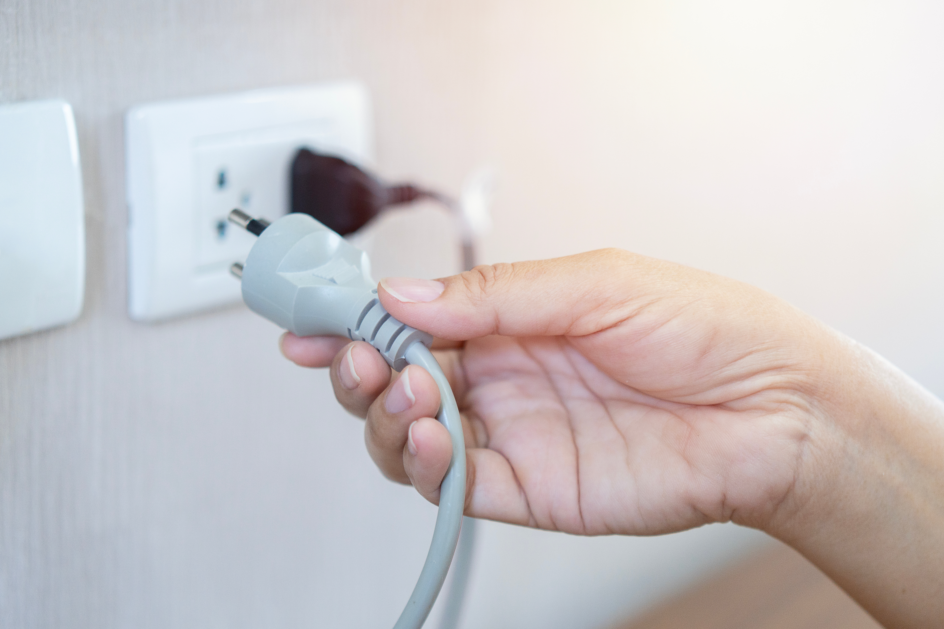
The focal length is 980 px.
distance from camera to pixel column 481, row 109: 390 mm
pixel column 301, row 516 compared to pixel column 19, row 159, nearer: Pixel column 19, row 159
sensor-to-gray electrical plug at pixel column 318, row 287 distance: 279 mm
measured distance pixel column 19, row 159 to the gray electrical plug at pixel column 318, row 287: 91 mm
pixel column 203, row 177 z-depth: 315 mm
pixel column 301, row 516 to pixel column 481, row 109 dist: 176 mm
